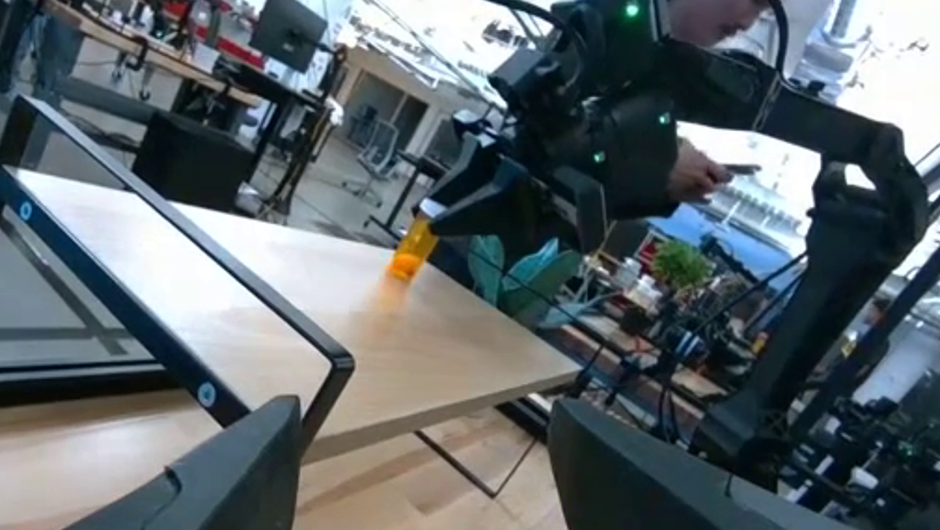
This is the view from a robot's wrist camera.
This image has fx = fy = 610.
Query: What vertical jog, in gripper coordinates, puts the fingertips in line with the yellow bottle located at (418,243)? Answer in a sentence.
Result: The gripper's vertical error to the yellow bottle located at (418,243), expressed in its own frame, is 47 mm down.
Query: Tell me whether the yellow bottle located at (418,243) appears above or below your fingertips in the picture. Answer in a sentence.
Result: The yellow bottle located at (418,243) appears above the fingertips in the picture.
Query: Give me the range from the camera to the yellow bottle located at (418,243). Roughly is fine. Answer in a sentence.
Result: The yellow bottle located at (418,243) is at a depth of 469 mm.
